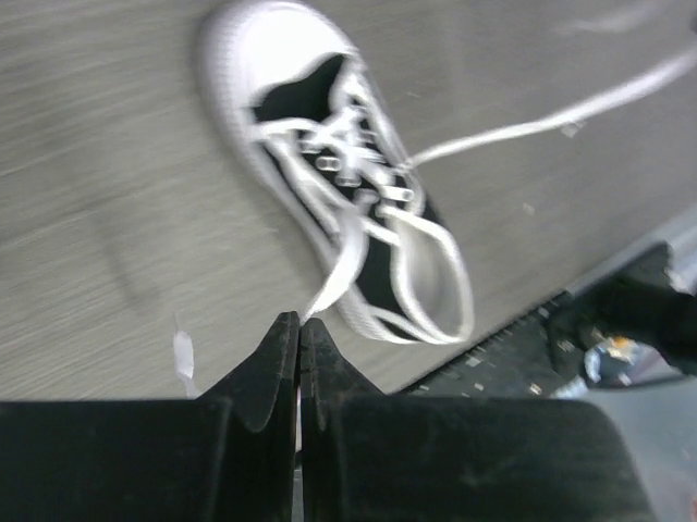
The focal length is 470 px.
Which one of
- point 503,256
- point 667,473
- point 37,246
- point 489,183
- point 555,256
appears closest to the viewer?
point 37,246

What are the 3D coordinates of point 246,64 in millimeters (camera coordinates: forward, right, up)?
(252, -56, 107)

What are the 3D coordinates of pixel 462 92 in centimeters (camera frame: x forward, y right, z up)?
(38.1, 8.9, 13.3)

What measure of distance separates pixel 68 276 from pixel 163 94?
0.121m

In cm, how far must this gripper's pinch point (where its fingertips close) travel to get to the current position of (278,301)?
18.9

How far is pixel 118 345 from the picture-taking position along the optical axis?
28.2cm

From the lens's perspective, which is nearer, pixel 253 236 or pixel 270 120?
pixel 270 120

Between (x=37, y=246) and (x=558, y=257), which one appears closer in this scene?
(x=37, y=246)

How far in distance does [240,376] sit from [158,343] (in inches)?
9.07

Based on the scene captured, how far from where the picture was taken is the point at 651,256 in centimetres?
55.1

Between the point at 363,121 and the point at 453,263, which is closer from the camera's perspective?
the point at 363,121

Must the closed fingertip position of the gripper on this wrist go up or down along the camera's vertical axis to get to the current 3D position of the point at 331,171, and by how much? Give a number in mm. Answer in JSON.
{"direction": "up", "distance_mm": 71}

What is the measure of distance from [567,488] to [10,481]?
0.037 m

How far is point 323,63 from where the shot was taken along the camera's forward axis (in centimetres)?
27.5

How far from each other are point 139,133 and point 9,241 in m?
0.094

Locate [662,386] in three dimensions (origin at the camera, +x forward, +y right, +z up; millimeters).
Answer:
(640, 402, -162)

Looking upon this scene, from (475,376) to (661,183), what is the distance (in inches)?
12.30

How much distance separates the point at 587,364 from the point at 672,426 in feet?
0.841

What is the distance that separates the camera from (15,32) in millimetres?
225

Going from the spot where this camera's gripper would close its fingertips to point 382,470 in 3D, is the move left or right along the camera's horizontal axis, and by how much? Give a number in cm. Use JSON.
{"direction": "right", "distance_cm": 2.0}

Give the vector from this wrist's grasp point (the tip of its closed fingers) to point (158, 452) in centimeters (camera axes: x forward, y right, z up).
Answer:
(-11.8, 0.4, 0.6)

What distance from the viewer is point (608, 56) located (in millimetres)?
462

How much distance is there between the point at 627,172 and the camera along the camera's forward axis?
0.514 m

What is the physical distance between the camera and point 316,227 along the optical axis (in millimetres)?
302

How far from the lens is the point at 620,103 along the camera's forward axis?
0.485m

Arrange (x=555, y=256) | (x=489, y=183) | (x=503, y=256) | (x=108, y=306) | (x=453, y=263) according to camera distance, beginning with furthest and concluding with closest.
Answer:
(x=555, y=256) → (x=503, y=256) → (x=489, y=183) → (x=453, y=263) → (x=108, y=306)

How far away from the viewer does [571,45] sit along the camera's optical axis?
43.4cm
